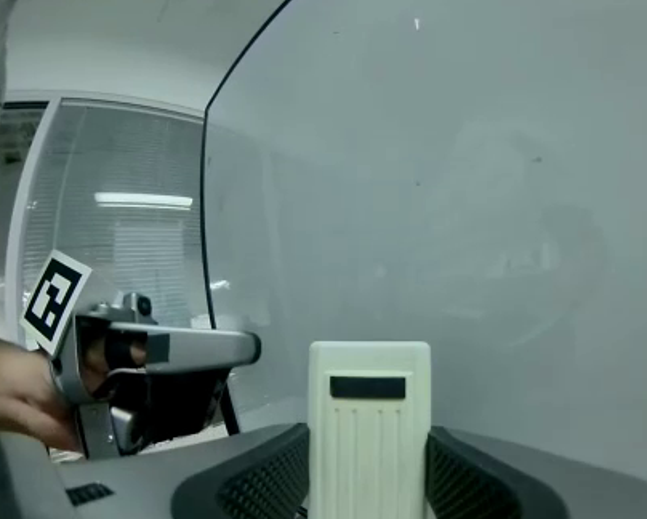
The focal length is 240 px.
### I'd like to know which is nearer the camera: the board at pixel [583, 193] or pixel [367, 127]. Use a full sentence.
Weighing the board at pixel [583, 193] against pixel [367, 127] for camera distance, the nearer is the board at pixel [583, 193].

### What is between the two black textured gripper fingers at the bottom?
A pale cream ribbed block with a dark rectangle near its top is between them.

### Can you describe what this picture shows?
A gripper holds a pale ribbed block in front of a large glossy white board, while a hand with another device bearing a black-and-white square marker is at the left, near a window with blinds.

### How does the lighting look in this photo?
The light is cool and rather dim, with faint reflections on the glossy surfaces.

